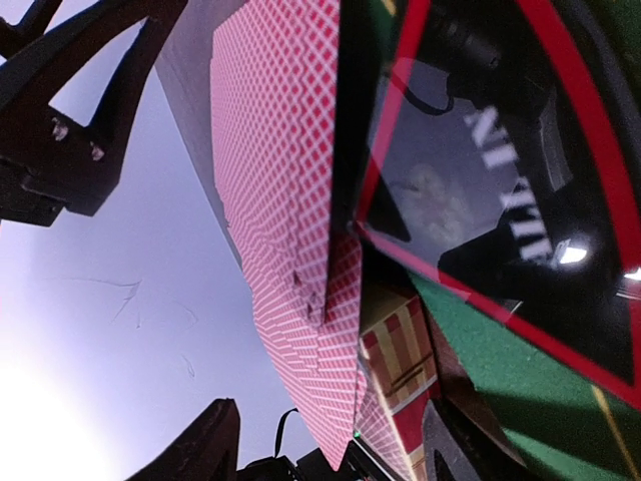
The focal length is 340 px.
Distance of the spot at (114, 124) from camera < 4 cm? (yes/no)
no
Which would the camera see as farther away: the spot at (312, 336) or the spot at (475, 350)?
the spot at (312, 336)
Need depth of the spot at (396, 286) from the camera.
~8.9 cm
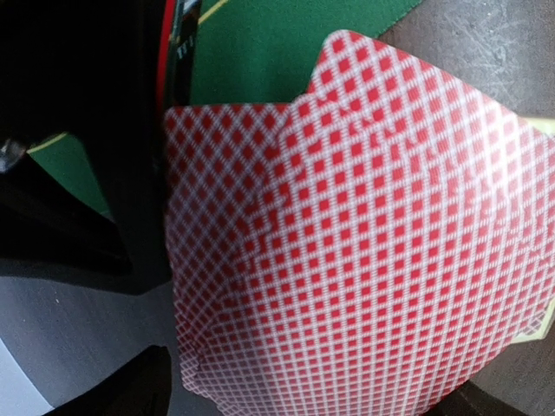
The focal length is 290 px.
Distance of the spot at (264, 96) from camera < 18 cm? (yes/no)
yes
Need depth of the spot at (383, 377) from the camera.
~6.5 cm
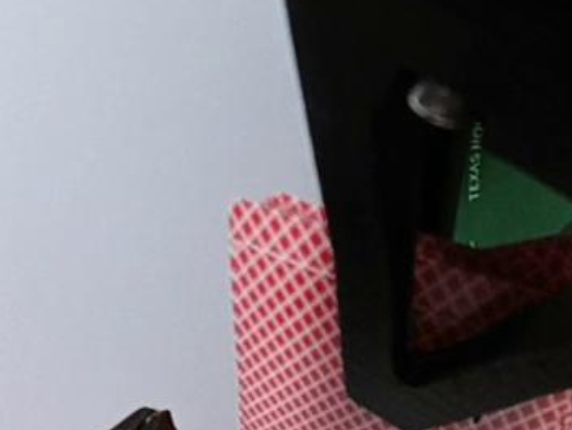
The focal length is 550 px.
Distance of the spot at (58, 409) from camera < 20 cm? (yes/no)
no
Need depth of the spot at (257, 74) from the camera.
~55.4 cm
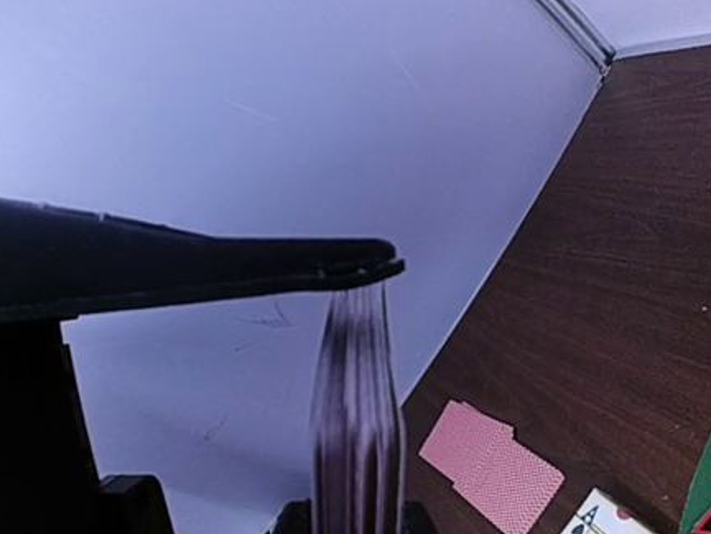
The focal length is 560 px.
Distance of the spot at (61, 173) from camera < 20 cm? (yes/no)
no
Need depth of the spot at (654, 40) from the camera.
~58.7 cm
